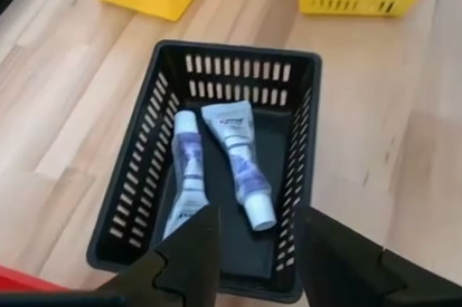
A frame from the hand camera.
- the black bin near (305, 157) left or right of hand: right
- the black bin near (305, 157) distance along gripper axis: 10.0 centimeters
